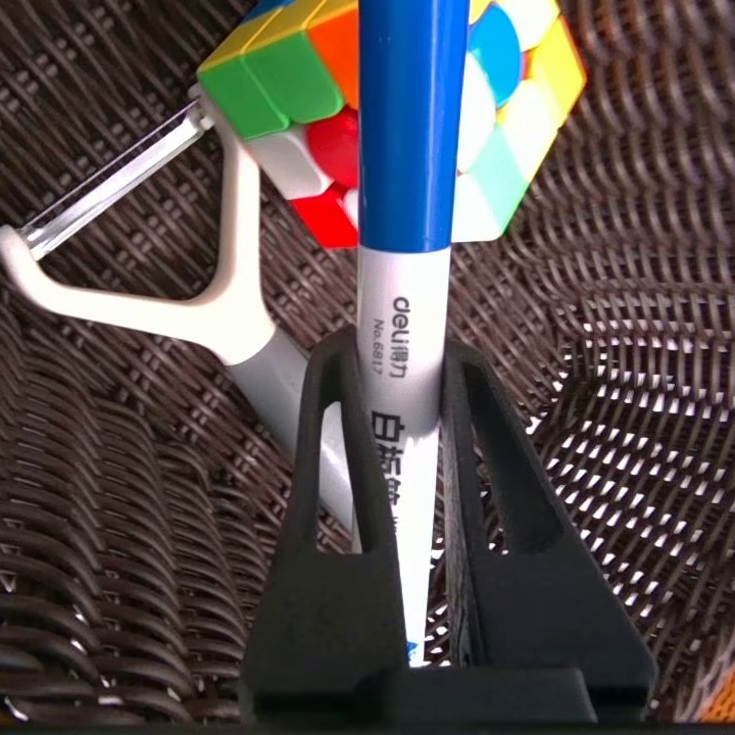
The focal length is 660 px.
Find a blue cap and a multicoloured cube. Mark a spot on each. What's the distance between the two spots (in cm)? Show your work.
Blue cap: pixel (411, 29), depth ≈ 8.6 cm
Multicoloured cube: pixel (280, 72), depth ≈ 13.8 cm
Offset in the image plane ≈ 2.9 cm
Depth offset = 13.8 - 8.6 = 5.2 cm
Total distance = √(offset in the image plane² + depth offset²) = √(2.9² + 5.2²) = 6.0 cm
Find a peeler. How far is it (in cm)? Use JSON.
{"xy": [221, 320], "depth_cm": 16.4}
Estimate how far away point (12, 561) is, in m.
0.098
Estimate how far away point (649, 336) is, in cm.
23.6
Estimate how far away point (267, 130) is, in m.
0.152
